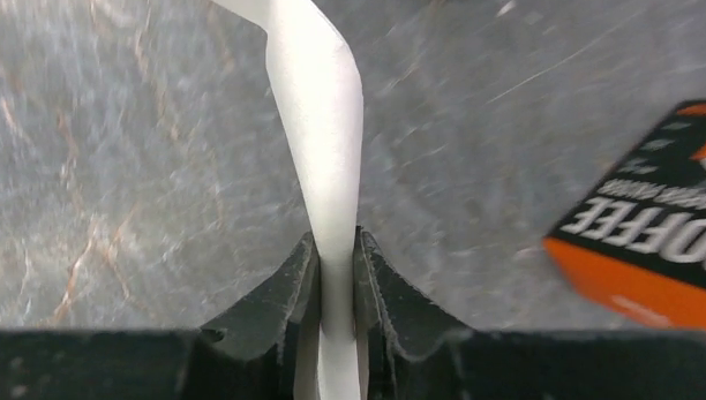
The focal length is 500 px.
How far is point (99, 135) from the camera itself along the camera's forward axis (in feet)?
0.776

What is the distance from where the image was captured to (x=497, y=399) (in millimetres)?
32

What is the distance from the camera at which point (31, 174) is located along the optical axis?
0.232 m

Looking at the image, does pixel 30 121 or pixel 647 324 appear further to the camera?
pixel 647 324

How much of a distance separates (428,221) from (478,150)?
0.050 meters

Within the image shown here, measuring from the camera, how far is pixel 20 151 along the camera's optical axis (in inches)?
9.02

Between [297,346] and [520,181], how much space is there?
248mm

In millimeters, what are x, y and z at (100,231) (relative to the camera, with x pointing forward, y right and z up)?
(243, -124, -15)

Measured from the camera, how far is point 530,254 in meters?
0.306

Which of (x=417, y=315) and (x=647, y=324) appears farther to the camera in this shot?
(x=647, y=324)

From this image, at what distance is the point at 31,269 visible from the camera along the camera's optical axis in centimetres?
23.7

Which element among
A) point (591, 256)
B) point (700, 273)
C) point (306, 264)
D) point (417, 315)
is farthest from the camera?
point (591, 256)

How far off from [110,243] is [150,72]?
3.43 inches

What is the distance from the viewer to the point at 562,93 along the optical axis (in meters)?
0.297

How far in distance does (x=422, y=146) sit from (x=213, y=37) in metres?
0.125

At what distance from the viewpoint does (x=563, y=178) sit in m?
0.305

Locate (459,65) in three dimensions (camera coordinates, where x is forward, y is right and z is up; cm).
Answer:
(27.8, 6.0, 7.6)

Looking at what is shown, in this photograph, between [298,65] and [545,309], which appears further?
[545,309]

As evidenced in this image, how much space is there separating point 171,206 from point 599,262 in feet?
0.725

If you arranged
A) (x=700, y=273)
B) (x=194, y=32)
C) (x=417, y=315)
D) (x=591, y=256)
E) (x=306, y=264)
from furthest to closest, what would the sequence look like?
1. (x=591, y=256)
2. (x=194, y=32)
3. (x=700, y=273)
4. (x=306, y=264)
5. (x=417, y=315)

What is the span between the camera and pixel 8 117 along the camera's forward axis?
22.6 cm

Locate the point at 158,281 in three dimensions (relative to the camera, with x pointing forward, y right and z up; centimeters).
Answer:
(25.3, -9.9, -4.2)

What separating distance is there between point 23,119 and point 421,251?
0.213 metres
